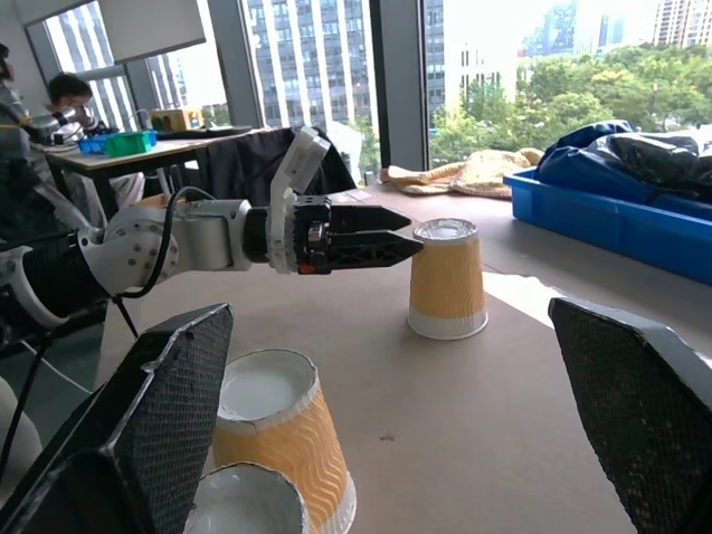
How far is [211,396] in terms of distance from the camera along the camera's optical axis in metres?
0.086

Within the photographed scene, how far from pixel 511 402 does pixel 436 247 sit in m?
0.125

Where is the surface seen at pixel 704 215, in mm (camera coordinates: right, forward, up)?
(321, 407, 48)

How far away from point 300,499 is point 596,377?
0.327ft

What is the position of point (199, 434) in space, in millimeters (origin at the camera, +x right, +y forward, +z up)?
(-28, 79, -30)

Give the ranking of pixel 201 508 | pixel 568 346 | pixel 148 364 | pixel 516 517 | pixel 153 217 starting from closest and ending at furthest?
pixel 148 364 < pixel 568 346 < pixel 201 508 < pixel 516 517 < pixel 153 217

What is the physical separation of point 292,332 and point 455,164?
0.528 meters

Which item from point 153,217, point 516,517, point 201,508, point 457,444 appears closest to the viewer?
point 201,508

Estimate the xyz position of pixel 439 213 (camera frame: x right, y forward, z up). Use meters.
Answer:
(0.124, 0.660, 0.079)

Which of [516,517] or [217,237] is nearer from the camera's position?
[516,517]

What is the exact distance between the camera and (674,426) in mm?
63

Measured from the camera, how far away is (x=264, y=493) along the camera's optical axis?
14.4 cm

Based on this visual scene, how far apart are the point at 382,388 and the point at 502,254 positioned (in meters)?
0.259

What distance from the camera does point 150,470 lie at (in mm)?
63

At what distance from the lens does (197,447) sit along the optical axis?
78 millimetres

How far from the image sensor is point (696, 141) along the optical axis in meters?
0.455

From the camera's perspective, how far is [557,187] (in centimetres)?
51.7

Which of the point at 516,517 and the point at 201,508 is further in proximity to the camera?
the point at 516,517

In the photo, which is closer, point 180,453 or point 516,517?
point 180,453

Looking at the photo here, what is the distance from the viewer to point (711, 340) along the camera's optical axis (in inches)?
12.87

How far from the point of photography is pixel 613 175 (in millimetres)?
476

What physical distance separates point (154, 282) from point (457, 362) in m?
0.246

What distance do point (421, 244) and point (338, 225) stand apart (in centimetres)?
7.1
